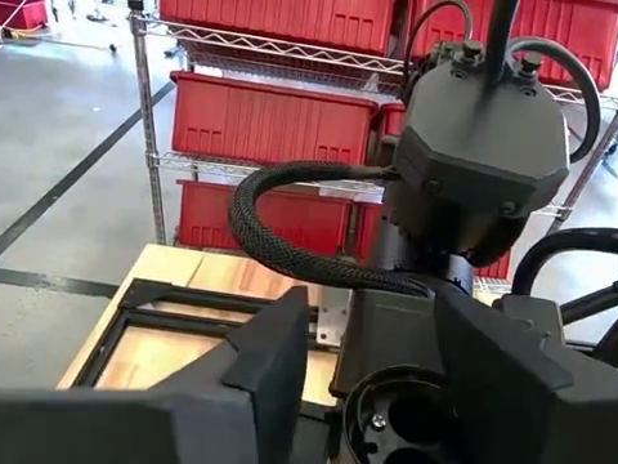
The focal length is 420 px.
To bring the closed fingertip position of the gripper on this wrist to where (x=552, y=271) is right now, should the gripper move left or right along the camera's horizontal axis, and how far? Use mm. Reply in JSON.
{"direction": "right", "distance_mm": 1153}

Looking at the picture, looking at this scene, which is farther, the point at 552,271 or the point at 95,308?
the point at 552,271

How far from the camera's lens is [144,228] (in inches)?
72.41

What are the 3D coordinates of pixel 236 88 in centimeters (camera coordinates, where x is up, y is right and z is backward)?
(35.6, -17.8, -105.0)

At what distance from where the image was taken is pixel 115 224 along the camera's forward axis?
184.3cm

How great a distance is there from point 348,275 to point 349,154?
0.995 metres

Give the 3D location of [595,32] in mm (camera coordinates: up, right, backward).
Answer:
(439, 631, -870)

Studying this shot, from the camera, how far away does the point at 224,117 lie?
3.493 feet

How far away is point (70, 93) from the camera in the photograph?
9.230ft

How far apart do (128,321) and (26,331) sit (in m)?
1.015

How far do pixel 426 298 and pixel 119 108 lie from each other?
9.795ft

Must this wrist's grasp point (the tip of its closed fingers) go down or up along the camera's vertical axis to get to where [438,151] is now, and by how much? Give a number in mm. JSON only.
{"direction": "up", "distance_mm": 51}

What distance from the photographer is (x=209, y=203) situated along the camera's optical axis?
124.5cm

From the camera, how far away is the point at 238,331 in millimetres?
79

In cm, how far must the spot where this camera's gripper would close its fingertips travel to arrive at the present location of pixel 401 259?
9.6

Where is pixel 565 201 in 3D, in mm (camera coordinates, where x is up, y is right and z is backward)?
(85, 720, -1116)

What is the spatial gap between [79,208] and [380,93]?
146.7 centimetres

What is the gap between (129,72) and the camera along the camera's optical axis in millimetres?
3225

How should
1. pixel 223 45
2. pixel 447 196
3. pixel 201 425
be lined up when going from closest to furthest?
pixel 201 425, pixel 447 196, pixel 223 45

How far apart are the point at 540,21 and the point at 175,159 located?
90.9 centimetres

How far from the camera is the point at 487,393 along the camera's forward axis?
77 mm

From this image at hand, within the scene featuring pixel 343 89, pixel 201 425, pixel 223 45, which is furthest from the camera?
pixel 343 89

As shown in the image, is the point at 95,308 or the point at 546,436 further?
the point at 95,308

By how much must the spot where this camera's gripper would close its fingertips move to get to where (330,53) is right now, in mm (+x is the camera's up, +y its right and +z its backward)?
(396, 28, -772)

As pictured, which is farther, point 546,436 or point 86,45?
point 86,45

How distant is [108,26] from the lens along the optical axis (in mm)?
3536

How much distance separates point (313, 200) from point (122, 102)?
2.153 metres
